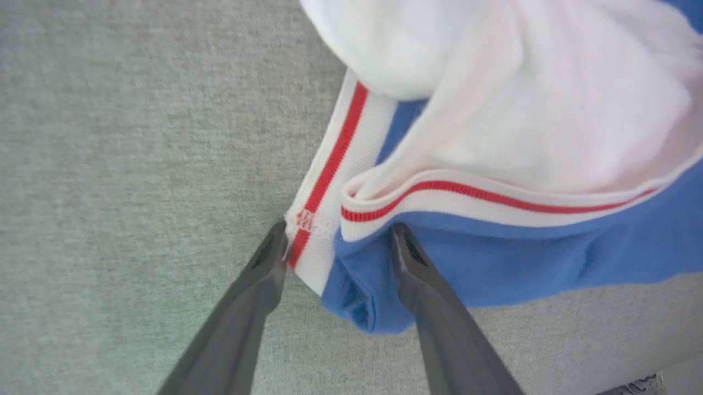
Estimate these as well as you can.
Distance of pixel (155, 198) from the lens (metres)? approximately 0.079m
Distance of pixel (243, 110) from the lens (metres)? approximately 0.082m
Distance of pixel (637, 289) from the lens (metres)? approximately 0.133m
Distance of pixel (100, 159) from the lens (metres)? approximately 0.075m
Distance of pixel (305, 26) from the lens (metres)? approximately 0.084m
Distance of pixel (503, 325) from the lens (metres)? approximately 0.122m
